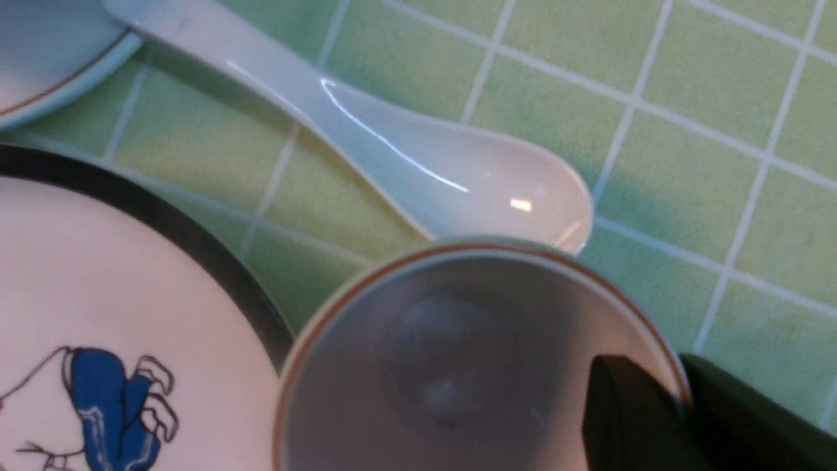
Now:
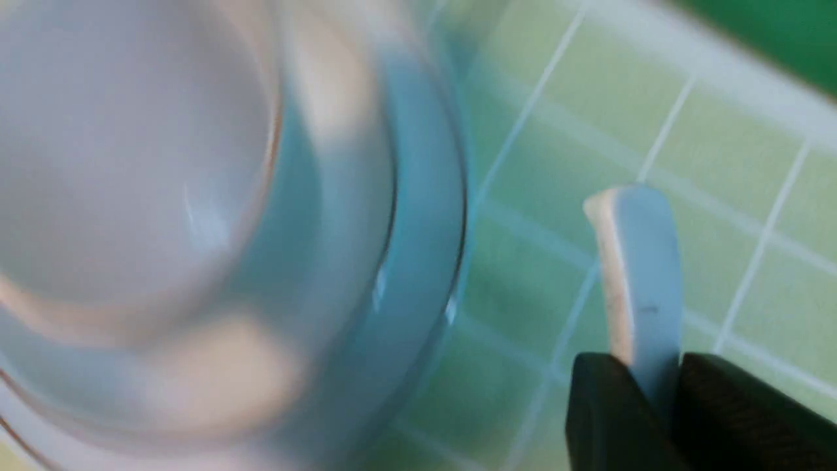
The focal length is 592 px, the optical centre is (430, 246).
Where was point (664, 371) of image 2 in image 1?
on the gripper
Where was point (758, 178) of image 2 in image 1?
out of view
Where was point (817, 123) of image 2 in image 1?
out of view
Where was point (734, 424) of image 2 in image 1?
on the gripper
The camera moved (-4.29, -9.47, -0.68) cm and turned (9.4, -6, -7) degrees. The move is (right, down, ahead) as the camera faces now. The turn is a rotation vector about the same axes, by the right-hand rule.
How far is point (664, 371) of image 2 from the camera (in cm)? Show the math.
In image 1: it moves with the camera, so can't triangulate
Estimated depth ≈ 10.4 cm
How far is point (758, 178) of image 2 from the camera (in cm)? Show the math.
In image 1: out of view, so can't triangulate
Estimated depth ≈ 21.8 cm
